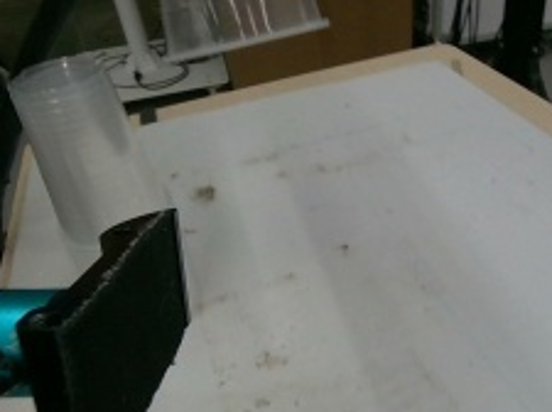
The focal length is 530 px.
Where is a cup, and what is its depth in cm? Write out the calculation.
Position in the image: (106, 190)
Opposite edges: (40, 168), (128, 124)
Size in the image = √((128 - 40)² + (168 - 124)²) = 98 px
Real size ≈ 5.1 cm
Distance from the camera = focal length × real size / size in the image = 530 × 5.1 / 98 = 27.6 cm
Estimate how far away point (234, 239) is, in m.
0.438
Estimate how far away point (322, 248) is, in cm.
41.9
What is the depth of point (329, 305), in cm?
37.1
